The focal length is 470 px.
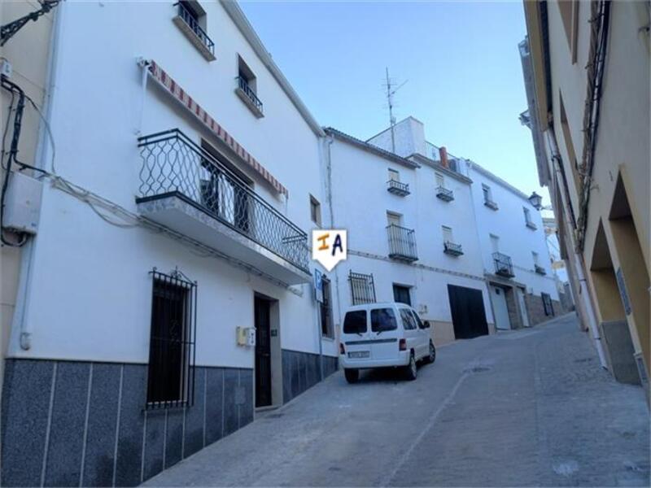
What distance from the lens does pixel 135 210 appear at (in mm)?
6160

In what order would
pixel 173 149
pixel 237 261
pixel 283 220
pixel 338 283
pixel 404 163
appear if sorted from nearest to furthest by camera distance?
1. pixel 173 149
2. pixel 237 261
3. pixel 283 220
4. pixel 338 283
5. pixel 404 163

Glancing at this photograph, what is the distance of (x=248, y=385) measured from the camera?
8242 millimetres

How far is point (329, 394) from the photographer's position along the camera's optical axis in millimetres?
9875

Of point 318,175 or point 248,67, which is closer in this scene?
point 248,67

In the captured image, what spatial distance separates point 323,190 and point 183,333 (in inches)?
335

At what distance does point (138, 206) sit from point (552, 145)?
26.3ft

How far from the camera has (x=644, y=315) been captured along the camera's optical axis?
17.3ft

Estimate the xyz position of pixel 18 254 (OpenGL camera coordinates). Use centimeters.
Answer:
(-296, -11, -454)

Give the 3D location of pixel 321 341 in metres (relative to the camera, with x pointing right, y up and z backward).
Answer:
(-0.09, -2.47, -11.98)

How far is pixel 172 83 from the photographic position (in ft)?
24.2

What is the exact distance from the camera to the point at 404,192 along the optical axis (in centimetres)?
1830

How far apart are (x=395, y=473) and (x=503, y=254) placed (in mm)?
20381

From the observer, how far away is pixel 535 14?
709 cm

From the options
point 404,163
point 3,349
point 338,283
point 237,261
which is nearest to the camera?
point 3,349

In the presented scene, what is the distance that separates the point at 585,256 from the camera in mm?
8586

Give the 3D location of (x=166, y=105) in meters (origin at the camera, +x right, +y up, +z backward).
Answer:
(-2.50, 2.18, -7.40)

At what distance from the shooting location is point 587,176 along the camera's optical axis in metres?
5.65

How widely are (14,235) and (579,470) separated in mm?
5897

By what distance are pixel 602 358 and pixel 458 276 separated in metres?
11.3

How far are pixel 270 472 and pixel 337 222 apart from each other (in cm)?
983

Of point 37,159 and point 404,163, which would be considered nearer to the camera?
point 37,159

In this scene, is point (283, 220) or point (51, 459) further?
point (283, 220)
